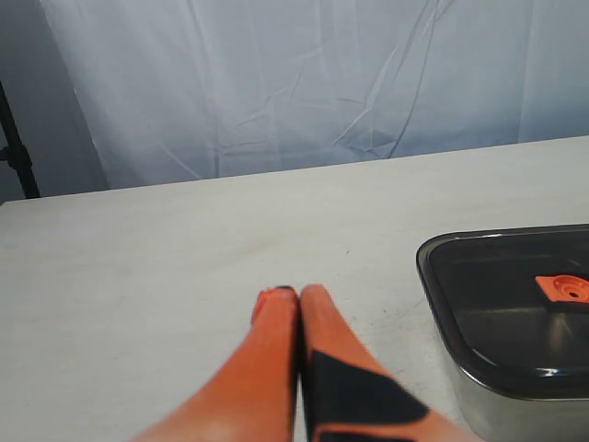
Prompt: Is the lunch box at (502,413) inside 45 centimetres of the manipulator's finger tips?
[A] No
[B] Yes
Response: [B]

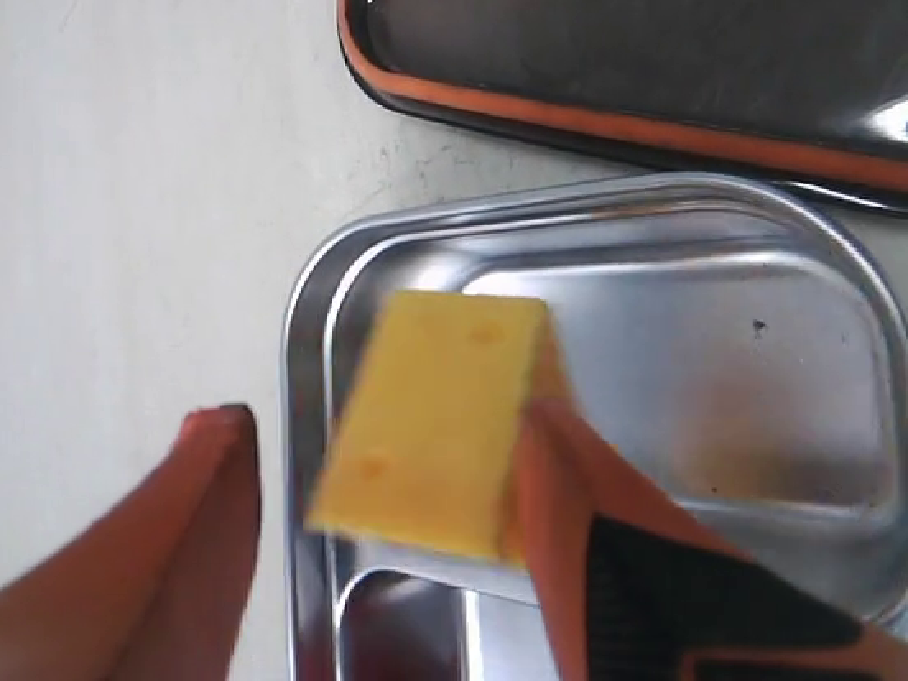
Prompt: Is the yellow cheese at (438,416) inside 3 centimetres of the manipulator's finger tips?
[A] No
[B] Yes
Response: [B]

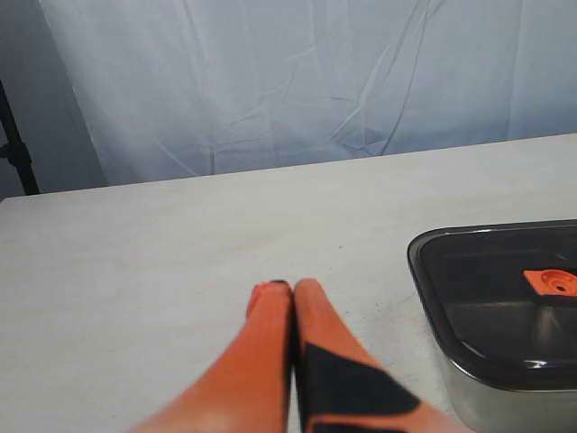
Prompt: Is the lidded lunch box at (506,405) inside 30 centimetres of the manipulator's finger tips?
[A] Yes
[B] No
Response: [A]

